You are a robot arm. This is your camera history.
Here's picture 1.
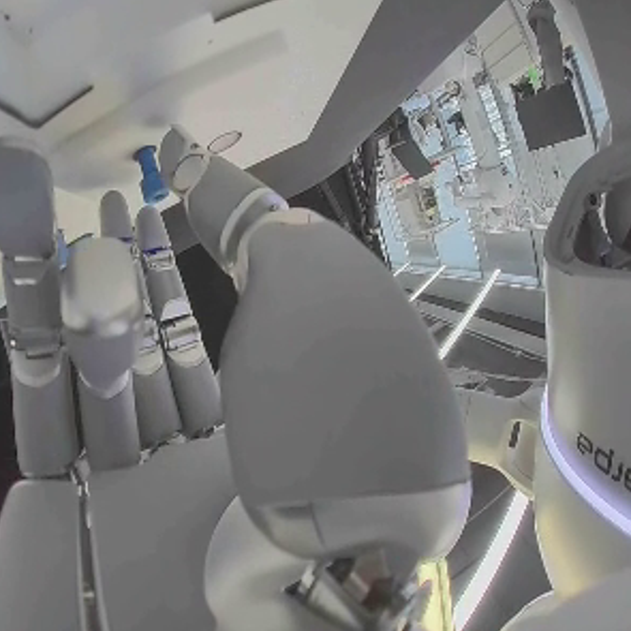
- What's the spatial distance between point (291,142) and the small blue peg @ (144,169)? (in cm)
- 16.8 cm
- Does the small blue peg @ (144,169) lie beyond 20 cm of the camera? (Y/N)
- N
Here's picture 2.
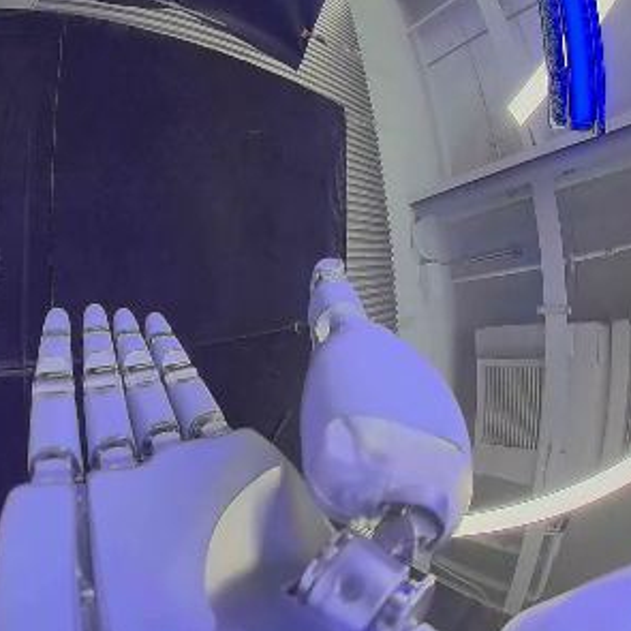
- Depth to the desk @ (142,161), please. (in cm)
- 65.1 cm
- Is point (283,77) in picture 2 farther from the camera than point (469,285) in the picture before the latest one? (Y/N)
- N
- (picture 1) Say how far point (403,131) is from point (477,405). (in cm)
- 271.4 cm
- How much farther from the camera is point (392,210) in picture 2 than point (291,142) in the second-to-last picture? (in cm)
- 136.4 cm
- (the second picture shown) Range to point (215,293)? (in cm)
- 85.6 cm
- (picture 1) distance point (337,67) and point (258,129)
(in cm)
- 6.1 cm
